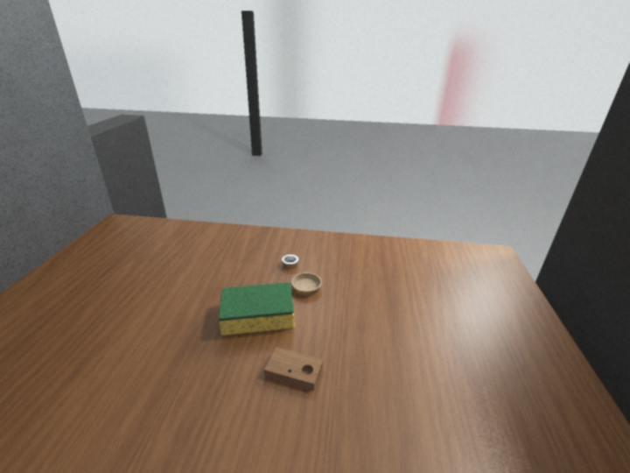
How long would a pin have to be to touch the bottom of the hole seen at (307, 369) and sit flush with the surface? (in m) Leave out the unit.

0.009

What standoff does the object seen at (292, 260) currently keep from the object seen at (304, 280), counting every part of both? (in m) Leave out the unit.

0.034

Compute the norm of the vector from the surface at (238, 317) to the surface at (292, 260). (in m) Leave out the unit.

0.208

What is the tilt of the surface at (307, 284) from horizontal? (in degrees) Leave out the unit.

0

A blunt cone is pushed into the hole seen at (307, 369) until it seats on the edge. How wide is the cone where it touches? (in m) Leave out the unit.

0.016

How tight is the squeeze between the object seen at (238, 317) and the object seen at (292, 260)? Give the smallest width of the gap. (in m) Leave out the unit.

0.083

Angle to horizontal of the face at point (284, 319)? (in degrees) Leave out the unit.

89

